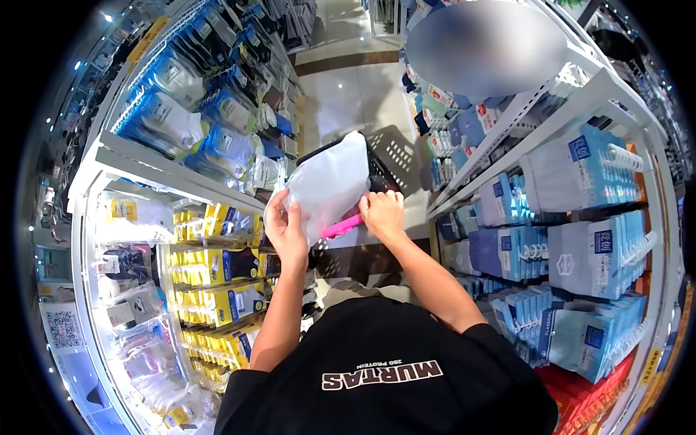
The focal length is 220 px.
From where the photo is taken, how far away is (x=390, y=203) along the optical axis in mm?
525

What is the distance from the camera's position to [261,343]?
1.137 feet

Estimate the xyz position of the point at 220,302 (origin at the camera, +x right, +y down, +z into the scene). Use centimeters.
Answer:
(-38.7, 19.2, 49.1)

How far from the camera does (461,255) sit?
0.833 m

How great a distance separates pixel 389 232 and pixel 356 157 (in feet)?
0.771

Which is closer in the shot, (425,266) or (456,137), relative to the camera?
(425,266)

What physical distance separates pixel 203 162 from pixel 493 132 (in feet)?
2.836

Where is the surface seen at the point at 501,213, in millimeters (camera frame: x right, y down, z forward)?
(355, -48, 488)

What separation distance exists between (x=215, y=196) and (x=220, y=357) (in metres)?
0.480

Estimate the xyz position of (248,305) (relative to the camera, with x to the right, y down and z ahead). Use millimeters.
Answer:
(-363, 231, 610)

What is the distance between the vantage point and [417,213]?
1573mm

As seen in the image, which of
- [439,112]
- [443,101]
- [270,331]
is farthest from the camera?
[439,112]

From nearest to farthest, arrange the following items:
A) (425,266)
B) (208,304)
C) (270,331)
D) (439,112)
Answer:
(270,331) → (425,266) → (208,304) → (439,112)

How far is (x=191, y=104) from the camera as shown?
1.512 feet

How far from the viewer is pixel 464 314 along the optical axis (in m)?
0.351

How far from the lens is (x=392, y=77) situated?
1763 millimetres

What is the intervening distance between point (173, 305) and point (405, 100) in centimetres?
206.4

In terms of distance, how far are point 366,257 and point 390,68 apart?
180.1cm

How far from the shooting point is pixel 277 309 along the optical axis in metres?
0.360

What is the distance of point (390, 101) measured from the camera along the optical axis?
69.22 inches

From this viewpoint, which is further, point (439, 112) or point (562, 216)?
point (439, 112)

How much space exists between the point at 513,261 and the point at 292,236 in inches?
18.65

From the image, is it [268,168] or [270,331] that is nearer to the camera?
[270,331]
